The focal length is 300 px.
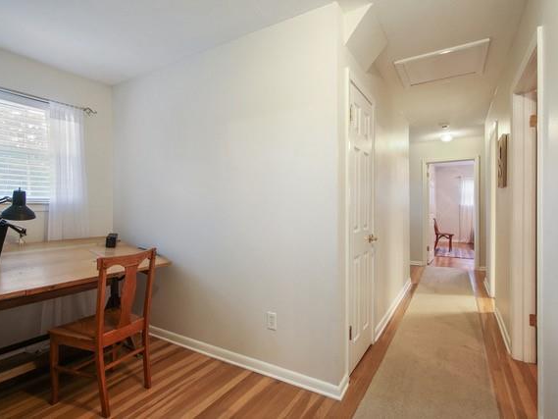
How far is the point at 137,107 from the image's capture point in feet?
9.57

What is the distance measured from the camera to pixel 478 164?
5.47 metres

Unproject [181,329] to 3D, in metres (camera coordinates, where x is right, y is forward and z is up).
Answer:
(-0.85, 2.58, -1.05)

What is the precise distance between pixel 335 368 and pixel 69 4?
111 inches

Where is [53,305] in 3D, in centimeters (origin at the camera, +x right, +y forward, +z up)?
(-197, 258, -84)

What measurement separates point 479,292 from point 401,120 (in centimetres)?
259

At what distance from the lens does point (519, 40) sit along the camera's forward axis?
2042mm

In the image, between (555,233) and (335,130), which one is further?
(335,130)

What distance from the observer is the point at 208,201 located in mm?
2394

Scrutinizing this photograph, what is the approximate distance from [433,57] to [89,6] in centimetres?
259

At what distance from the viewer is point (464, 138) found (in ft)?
18.4

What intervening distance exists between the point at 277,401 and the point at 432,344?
5.07 feet

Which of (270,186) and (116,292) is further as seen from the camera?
(116,292)

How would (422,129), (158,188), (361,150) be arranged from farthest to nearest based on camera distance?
(422,129), (158,188), (361,150)

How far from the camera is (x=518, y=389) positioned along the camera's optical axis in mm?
1947

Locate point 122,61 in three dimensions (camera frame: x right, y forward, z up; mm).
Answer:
(-1376, 2589, 1299)

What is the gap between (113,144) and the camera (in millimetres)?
3138

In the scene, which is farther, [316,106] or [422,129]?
[422,129]

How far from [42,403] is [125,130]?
7.69ft

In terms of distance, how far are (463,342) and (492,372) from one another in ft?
1.53

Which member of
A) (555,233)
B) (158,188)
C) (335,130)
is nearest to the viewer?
(555,233)

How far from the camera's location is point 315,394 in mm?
1884

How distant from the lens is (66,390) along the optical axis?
1964 millimetres
